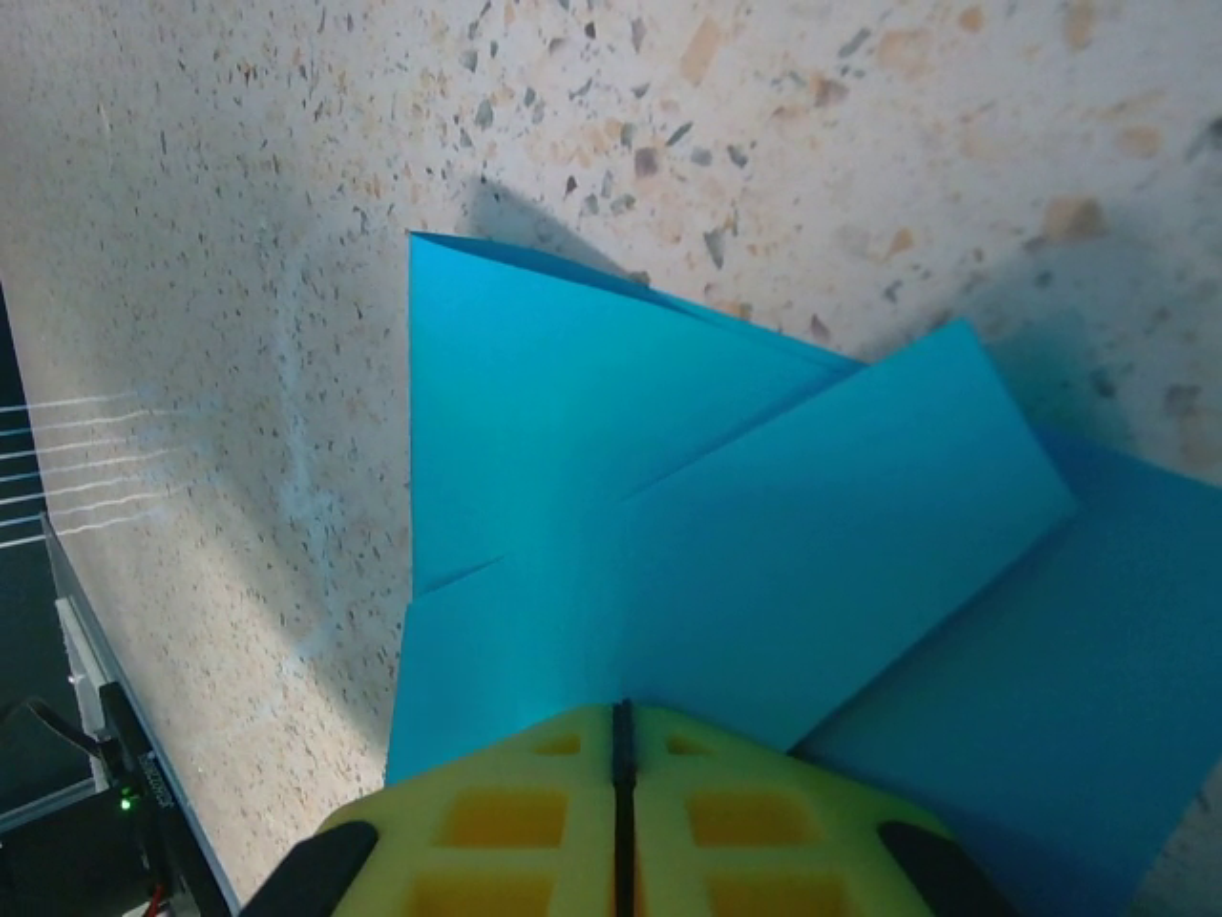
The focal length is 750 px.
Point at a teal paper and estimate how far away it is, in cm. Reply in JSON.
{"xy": [745, 593], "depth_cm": 7.5}
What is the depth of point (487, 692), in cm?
11.1
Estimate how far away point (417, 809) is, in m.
0.06
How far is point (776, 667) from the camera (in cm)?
7.4
